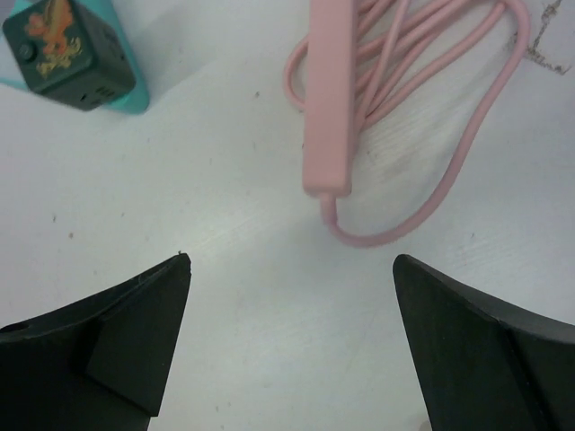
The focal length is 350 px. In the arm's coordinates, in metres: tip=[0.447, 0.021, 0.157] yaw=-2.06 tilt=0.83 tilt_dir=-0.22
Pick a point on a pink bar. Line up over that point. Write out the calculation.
Pink bar: pixel (330, 99)
Going straight down, the gripper lands at: (342, 228)
Error right in the picture ≈ 0.003 m
Error up in the picture ≈ 0.084 m
Picture right, in the arm's axes = (cos(yaw), sin(yaw)) = (cos(-2.06), sin(-2.06)) = (-0.470, -0.883)
Picture up, in the arm's axes = (-sin(yaw), cos(yaw)) = (0.883, -0.470)
Move = error right × picture right + error up × picture up = 0.003 × (-0.470, -0.883) + 0.084 × (0.883, -0.470) = (0.073, -0.042) m
New position = tip + move = (0.447, 0.021) + (0.073, -0.042) = (0.520, -0.021) m
Length of the move = √(0.073² + (-0.042)²) = 0.084 m
Lined up to begin with (within 0.02 m)? 0.084 ≥ 0.02, so no
